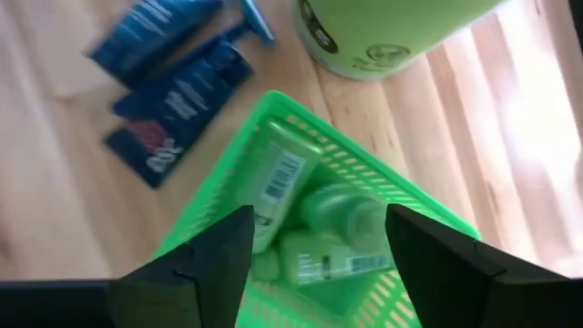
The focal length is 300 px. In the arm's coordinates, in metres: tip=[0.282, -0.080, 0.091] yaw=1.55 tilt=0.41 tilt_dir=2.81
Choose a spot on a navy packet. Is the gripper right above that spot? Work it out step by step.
Navy packet: at (180, 99)
Spot straight below the gripper: (310, 203)
Offset right in the image ≈ -0.072 m
Offset up in the image ≈ 0.059 m
Image right, in the arm's axes = (cos(yaw), sin(yaw)) = (cos(1.55), sin(1.55)) = (0.021, 1.000)
Image up, in the arm's axes = (-sin(yaw), cos(yaw)) = (-1.000, 0.021)
Move = offset right × image right + offset up × image up = -0.072 × (0.021, 1.000) + 0.059 × (-1.000, 0.021) = (-0.061, -0.071) m
New position = tip + move = (0.282, -0.080) + (-0.061, -0.071) = (0.221, -0.151) m
Length of the move = √((-0.061)² + (-0.071)²) = 0.094 m
Lined up (within 0.02 m)? 0.094 ≥ 0.02, so no
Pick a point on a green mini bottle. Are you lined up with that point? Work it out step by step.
Green mini bottle: at (282, 160)
Spot straight below the gripper: (310, 203)
Offset right in the image ≈ -0.011 m
Offset up in the image ≈ 0.021 m
Image right, in the arm's axes = (cos(yaw), sin(yaw)) = (cos(1.55), sin(1.55)) = (0.021, 1.000)
Image up, in the arm's axes = (-sin(yaw), cos(yaw)) = (-1.000, 0.021)
Move = offset right × image right + offset up × image up = -0.011 × (0.021, 1.000) + 0.021 × (-1.000, 0.021) = (-0.021, -0.011) m
New position = tip + move = (0.282, -0.080) + (-0.021, -0.011) = (0.261, -0.091) m
Length of the move = √((-0.021)² + (-0.011)²) = 0.024 m
Lined up (within 0.02 m)? 0.024 ≥ 0.02, so no
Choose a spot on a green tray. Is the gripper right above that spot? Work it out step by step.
Green tray: at (365, 302)
Spot straight below the gripper: (310, 203)
Offset right in the image ≈ 0.049 m
Offset up in the image ≈ -0.074 m
Image right, in the arm's axes = (cos(yaw), sin(yaw)) = (cos(1.55), sin(1.55)) = (0.021, 1.000)
Image up, in the arm's axes = (-sin(yaw), cos(yaw)) = (-1.000, 0.021)
Move = offset right × image right + offset up × image up = 0.049 × (0.021, 1.000) + (-0.074) × (-1.000, 0.021) = (0.075, 0.047) m
New position = tip + move = (0.282, -0.080) + (0.075, 0.047) = (0.357, -0.033) m
Length of the move = √(0.075² + 0.047²) = 0.089 m
Lined up (within 0.02 m)? 0.089 ≥ 0.02, so no
